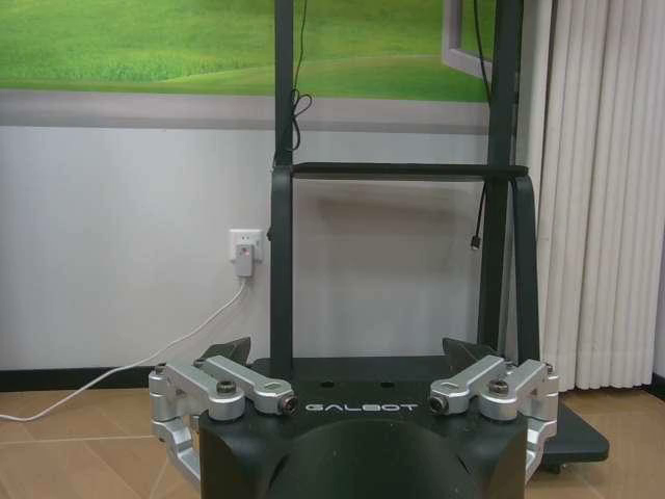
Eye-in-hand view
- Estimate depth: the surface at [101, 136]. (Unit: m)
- About 0.993 metres
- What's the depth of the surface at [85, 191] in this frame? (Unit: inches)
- About 39.7 inches
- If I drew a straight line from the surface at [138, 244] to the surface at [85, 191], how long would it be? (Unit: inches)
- About 7.1 inches
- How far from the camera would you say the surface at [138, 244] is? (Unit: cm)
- About 103.8 centimetres
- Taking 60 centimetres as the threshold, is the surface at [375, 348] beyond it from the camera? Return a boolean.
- True
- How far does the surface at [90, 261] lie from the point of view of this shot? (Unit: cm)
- About 103.2 centimetres
